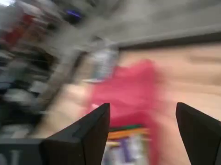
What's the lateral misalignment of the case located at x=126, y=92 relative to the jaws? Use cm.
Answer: From here, 1.0cm left.
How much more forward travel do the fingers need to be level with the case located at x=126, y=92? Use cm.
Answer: Still 25.7cm.
